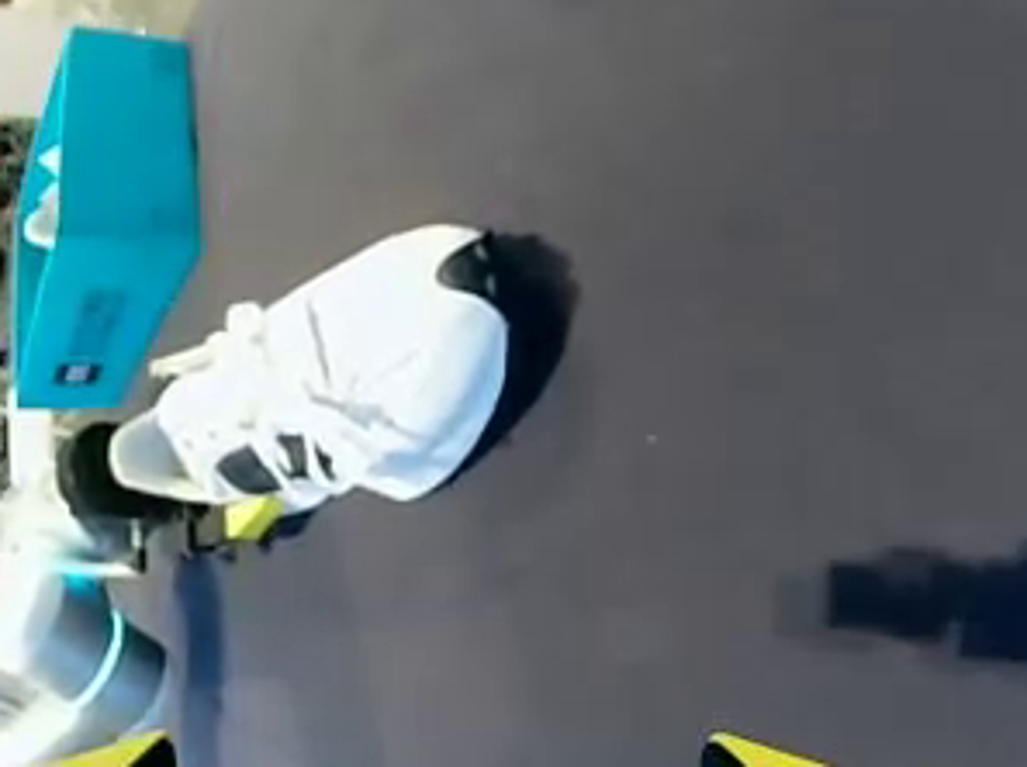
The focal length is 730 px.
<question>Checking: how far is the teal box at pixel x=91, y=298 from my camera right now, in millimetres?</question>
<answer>630 mm</answer>
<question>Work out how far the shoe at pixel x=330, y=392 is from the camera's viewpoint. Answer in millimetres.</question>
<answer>312 mm</answer>
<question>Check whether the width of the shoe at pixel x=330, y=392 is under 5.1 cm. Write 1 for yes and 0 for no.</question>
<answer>0</answer>
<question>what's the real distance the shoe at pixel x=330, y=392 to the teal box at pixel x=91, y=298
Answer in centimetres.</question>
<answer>45 cm</answer>
